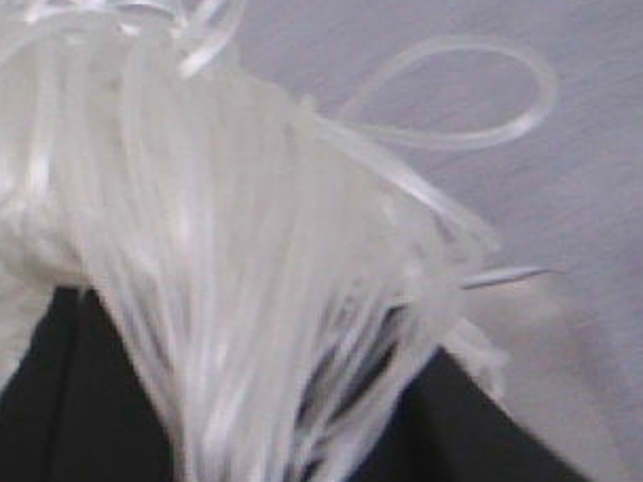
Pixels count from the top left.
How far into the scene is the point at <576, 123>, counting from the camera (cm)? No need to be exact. 59 cm
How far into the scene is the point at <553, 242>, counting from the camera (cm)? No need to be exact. 53 cm
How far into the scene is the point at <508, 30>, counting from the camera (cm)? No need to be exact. 60 cm
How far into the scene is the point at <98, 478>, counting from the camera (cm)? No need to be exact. 8 cm
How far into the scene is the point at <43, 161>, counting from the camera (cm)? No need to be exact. 11 cm
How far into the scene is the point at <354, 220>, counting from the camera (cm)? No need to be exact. 11 cm
